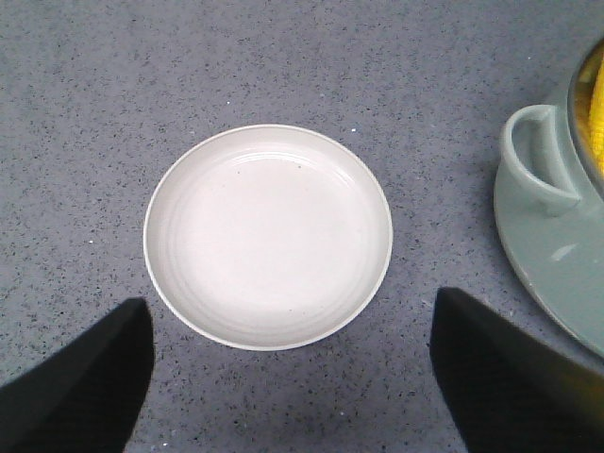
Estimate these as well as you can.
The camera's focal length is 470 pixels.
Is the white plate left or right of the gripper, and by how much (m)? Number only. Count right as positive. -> -0.016
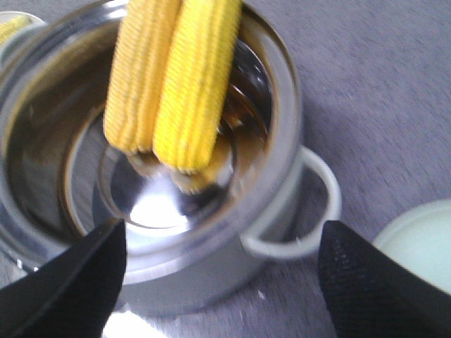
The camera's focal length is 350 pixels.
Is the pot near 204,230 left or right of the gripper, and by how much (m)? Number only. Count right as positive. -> -0.012
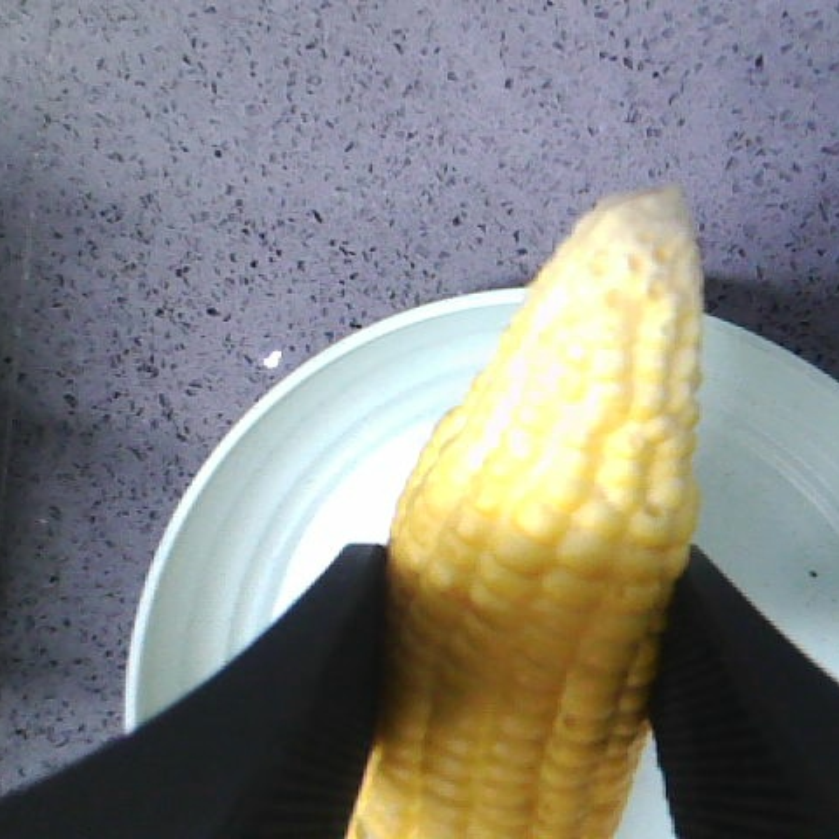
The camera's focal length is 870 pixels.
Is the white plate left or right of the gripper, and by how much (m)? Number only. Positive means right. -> 0.062
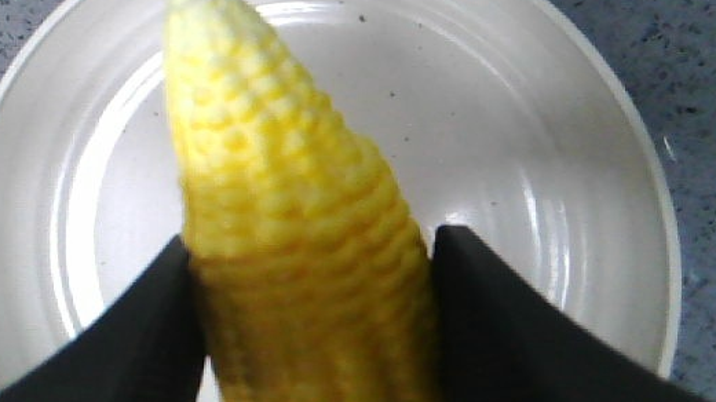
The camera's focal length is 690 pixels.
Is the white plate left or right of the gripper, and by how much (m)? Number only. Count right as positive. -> 0.054
